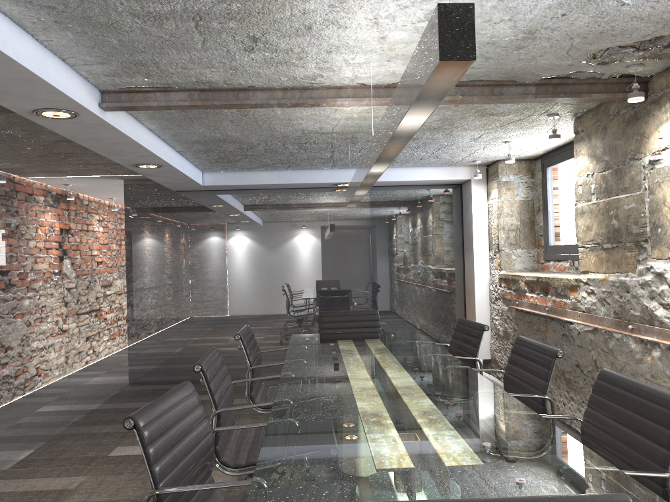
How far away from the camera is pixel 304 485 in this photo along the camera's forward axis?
4.59 ft

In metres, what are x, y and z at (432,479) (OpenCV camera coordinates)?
(0.24, 0.55, 1.42)

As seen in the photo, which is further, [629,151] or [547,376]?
[629,151]

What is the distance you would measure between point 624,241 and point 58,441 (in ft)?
13.1

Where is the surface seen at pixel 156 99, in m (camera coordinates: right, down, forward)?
(-0.93, -0.78, 3.04)

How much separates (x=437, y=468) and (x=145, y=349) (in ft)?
17.1

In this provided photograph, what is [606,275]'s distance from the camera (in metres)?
3.57

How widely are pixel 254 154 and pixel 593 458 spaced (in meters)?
3.93

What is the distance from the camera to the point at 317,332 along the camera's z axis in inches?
245

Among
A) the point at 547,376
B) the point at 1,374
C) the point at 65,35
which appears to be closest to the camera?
the point at 65,35

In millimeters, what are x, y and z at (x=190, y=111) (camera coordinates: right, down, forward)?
(-857, -830, 3471)

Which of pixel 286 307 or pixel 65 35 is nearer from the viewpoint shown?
pixel 65 35

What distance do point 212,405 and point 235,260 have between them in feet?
12.8

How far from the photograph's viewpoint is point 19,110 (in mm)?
2831

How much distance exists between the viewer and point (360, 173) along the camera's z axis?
300 cm

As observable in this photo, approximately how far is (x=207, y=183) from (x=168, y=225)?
74cm

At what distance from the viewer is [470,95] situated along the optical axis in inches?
122

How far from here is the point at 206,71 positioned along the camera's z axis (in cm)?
275

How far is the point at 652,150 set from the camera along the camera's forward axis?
10.0 feet

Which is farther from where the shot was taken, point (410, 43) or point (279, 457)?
point (410, 43)

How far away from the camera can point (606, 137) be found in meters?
3.51

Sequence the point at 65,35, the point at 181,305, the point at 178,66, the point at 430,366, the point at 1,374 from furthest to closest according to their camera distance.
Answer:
the point at 181,305 → the point at 1,374 → the point at 430,366 → the point at 178,66 → the point at 65,35

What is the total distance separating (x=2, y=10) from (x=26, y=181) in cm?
228
